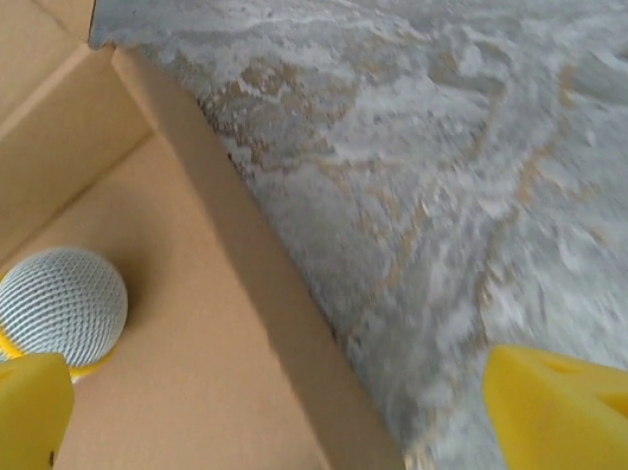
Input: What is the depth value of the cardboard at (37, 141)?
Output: I'd say 183 millimetres.
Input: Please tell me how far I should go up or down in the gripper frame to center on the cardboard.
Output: Move 13 millimetres up.
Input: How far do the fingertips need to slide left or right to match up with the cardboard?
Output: Roughly 94 millimetres to the left.
